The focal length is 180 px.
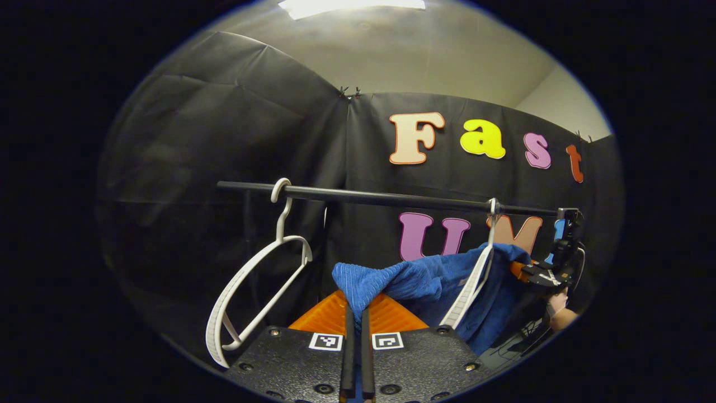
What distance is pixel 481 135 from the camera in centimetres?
63.3

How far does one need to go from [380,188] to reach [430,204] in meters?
0.618

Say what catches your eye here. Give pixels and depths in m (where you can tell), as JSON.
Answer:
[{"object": "white hanger", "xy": [472, 280]}, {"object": "black rail", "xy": [386, 197], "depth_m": 0.220}, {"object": "blue garment", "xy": [425, 285]}]

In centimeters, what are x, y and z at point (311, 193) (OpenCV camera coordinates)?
(-5.9, -1.6, 21.5)

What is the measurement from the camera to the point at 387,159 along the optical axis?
832 millimetres

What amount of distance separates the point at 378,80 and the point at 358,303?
1.278 metres

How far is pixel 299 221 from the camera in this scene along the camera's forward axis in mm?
708

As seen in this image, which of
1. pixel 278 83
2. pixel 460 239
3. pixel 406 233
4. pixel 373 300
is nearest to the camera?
pixel 373 300

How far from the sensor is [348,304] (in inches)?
4.14

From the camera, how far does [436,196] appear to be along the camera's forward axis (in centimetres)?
72.4

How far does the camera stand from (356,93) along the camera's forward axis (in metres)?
0.935

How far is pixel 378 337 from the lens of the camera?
6.1 centimetres

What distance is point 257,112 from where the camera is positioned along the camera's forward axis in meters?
0.444

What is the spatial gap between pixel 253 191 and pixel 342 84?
1.139 m

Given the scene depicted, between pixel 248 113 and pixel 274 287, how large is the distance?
707 mm

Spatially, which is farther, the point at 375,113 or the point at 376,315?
the point at 375,113

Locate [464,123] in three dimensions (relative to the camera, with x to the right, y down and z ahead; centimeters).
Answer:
(51.2, -44.9, 67.2)

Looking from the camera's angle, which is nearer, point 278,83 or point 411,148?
point 278,83
